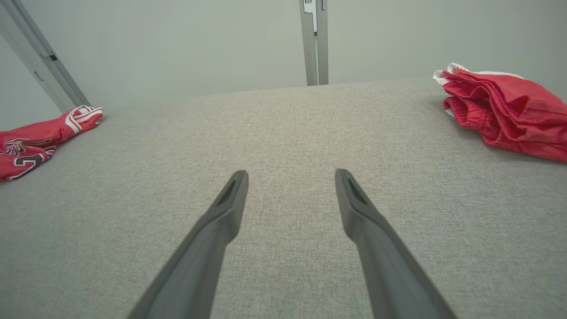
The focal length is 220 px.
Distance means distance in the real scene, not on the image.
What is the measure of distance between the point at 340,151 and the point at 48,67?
1.15 meters

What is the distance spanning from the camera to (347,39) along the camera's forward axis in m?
0.66

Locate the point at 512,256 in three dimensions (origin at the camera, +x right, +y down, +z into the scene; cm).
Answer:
(17.6, 7.5, 15.8)

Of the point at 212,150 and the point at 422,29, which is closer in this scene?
the point at 212,150

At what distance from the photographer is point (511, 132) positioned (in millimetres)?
206

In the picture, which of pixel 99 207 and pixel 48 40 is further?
pixel 48 40

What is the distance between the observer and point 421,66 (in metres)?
0.67

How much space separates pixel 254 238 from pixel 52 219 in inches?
10.75

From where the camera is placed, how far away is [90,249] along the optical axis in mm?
224

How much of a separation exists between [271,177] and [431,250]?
0.16 meters

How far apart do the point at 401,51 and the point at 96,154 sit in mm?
803

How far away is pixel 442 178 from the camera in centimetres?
21.5

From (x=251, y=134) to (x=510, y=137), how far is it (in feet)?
0.97

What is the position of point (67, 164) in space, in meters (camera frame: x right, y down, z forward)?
(-0.360, 0.008, 0.353)

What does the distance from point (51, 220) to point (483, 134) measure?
1.747 ft

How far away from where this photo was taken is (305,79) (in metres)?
0.75

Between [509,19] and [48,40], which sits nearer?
[509,19]

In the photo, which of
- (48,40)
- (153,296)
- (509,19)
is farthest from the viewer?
(48,40)

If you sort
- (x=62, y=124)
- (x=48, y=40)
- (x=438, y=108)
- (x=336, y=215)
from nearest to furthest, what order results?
(x=336, y=215) < (x=438, y=108) < (x=62, y=124) < (x=48, y=40)

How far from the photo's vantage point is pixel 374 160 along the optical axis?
246 mm

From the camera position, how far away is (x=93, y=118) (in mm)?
462

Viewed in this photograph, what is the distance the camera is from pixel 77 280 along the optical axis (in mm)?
204

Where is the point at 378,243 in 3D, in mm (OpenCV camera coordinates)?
(31, 27, 71)
